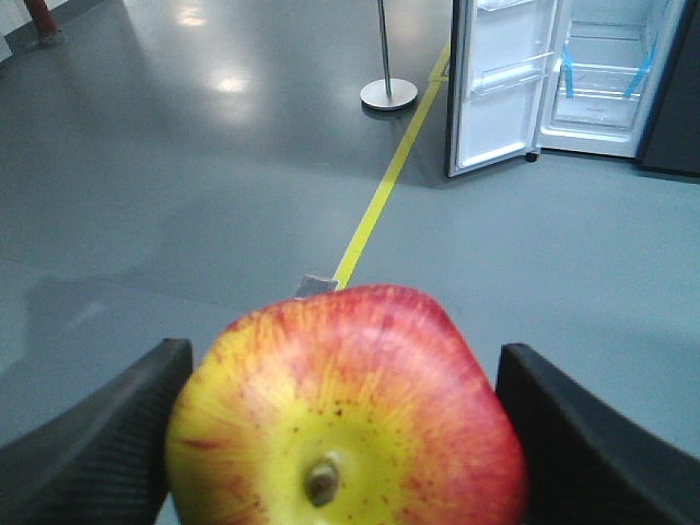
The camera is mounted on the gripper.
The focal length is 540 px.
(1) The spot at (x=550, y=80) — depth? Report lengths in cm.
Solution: 191.1 cm
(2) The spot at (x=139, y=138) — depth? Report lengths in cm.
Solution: 253.8 cm
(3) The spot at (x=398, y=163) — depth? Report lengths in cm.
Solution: 219.4 cm
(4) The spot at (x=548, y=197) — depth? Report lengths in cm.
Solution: 196.1 cm
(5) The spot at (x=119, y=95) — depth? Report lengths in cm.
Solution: 287.7 cm
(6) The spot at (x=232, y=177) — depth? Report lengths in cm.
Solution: 223.7 cm
